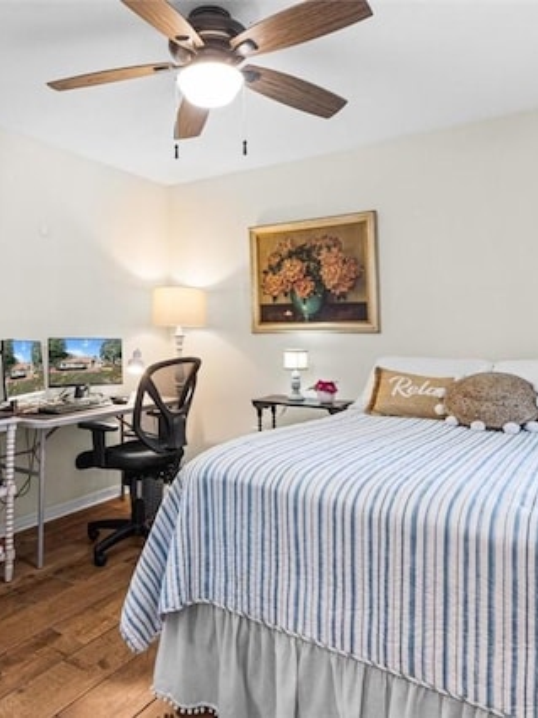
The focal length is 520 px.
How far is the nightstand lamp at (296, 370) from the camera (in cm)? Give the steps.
Endpoints: (295, 349), (295, 399)
Actual span ≈ 34.4 cm
Span in pixels = 399 - 349 = 50 px
Depth = focal length × actual span / span in pixels = 520 × 34.4 / 50 = 357.8 cm
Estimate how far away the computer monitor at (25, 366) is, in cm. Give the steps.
Endpoints: (16, 339), (16, 399)
Actual span ≈ 33.2 cm
Span in pixels = 399 - 339 = 60 px
Depth = focal length × actual span / span in pixels = 520 × 33.2 / 60 = 287.7 cm
